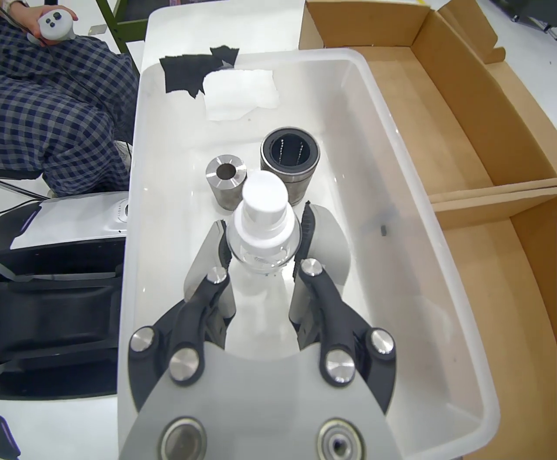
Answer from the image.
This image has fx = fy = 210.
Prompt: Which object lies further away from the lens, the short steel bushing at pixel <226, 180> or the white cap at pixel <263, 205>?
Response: the short steel bushing

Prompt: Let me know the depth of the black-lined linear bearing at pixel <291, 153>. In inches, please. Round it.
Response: about 8 inches

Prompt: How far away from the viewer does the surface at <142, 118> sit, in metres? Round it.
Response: about 0.17 metres

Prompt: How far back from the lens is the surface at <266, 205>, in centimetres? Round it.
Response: about 8 centimetres

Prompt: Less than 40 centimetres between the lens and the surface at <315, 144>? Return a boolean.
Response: true

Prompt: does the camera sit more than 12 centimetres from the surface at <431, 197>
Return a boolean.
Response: true

